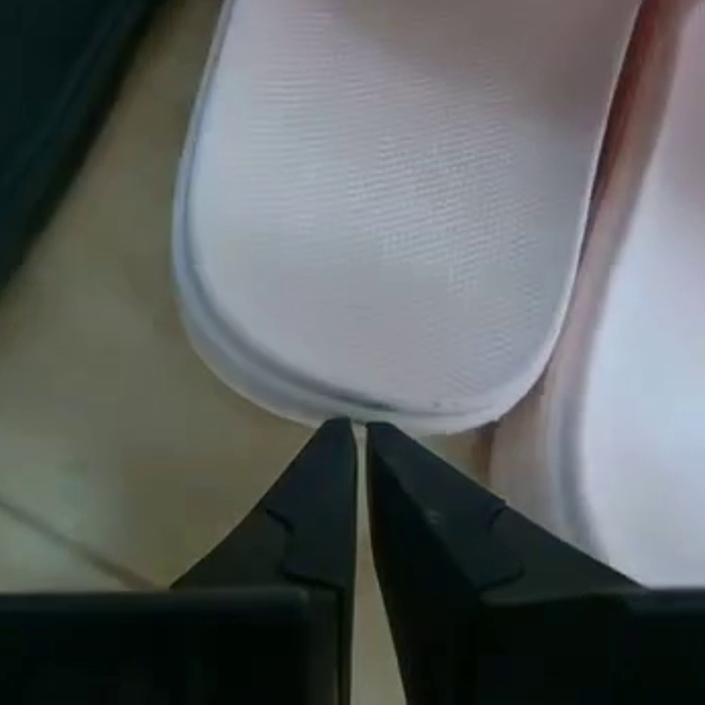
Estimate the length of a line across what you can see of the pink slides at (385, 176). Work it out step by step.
Actual size ≈ 8.0 cm
Edge pixels: (190, 130), (582, 223)
Size in pixels = √((582 − 190)² + (223 − 130)²) = 403 px
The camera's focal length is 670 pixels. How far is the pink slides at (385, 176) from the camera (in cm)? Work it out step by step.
Depth = focal length × actual size / size in pixels = 670 × 8.0 / 403 = 13.3 cm
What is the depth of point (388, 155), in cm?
13.1
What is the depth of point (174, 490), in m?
0.128
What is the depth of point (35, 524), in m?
0.121
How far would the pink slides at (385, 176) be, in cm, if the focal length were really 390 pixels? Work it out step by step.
Depth = focal length × actual size / size in pixels = 390 × 8.0 / 403 = 7.7 cm
